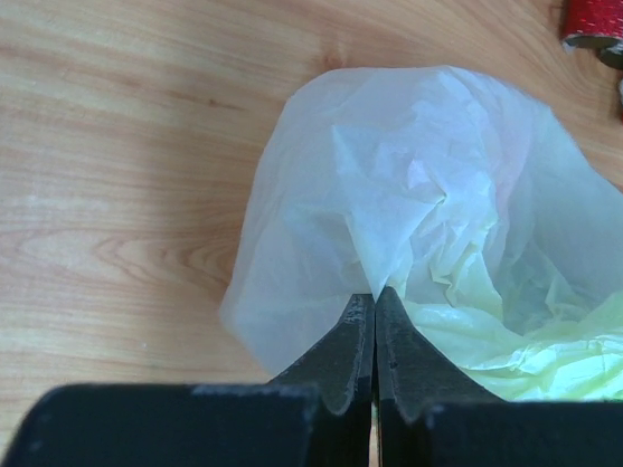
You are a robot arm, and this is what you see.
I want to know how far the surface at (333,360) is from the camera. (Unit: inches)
Approx. 3.5 in.
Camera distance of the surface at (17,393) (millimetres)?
Approx. 251 mm.
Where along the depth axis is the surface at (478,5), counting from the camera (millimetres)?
Approx. 297 mm.
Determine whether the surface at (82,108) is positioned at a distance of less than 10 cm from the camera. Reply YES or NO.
NO.
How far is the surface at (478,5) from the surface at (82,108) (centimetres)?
Approx. 23.6 cm.
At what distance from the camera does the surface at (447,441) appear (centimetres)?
Approx. 3.2 cm.
